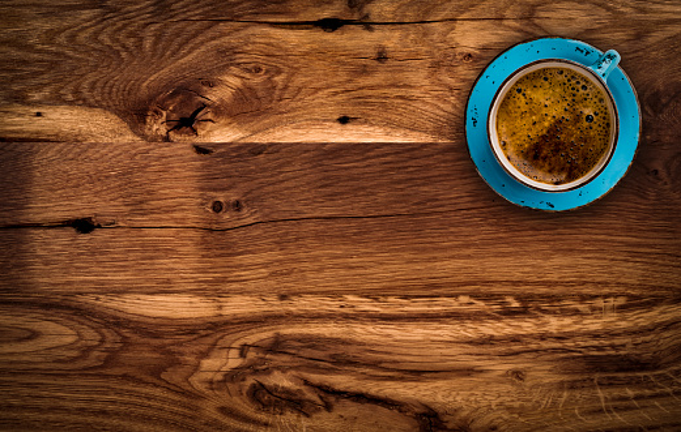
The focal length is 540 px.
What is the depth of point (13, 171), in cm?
51.3
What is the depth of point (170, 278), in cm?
50.9
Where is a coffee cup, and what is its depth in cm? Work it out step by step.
Location: (554, 123)
Opposite edges: (514, 178), (611, 50)
Apparent size = sqrt((611 - 514)^2 + (178 - 50)^2) = 161 px
Actual size ≈ 14.2 cm
Depth = focal length * actual size / apparent size = 540 * 14.2 / 161 = 47.6 cm
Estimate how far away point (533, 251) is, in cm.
50.3
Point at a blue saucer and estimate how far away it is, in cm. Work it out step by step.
Location: (481, 125)
Opposite edges: (471, 92), (631, 161)
Apparent size = sqrt((631 - 471)^2 + (161 - 92)^2) = 174 px
Actual size ≈ 15.6 cm
Depth = focal length * actual size / apparent size = 540 * 15.6 / 174 = 48.4 cm
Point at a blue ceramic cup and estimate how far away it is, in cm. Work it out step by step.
Location: (596, 80)
Opposite edges: (510, 175), (613, 50)
Apparent size = sqrt((613 - 510)^2 + (175 - 50)^2) = 162 px
Actual size ≈ 13.8 cm
Depth = focal length * actual size / apparent size = 540 * 13.8 / 162 = 46.0 cm
